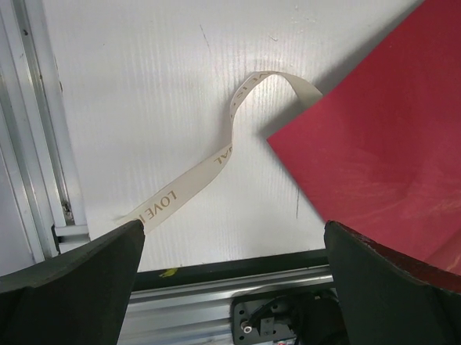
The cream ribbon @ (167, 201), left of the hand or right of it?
left
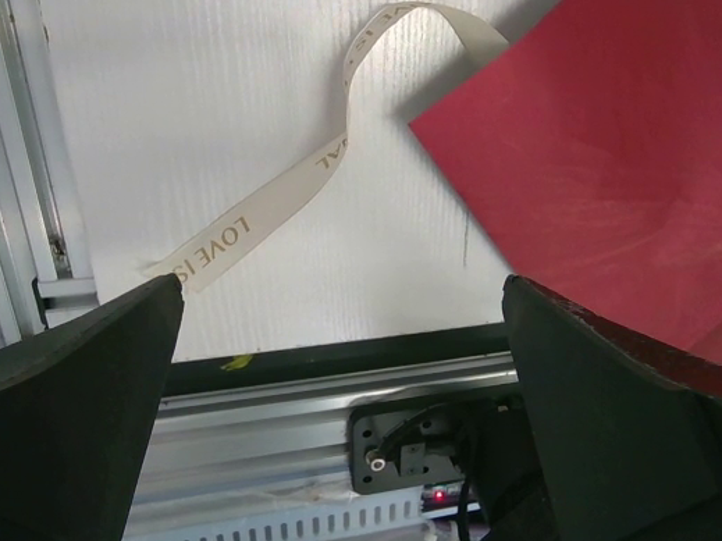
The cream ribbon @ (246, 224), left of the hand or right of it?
left
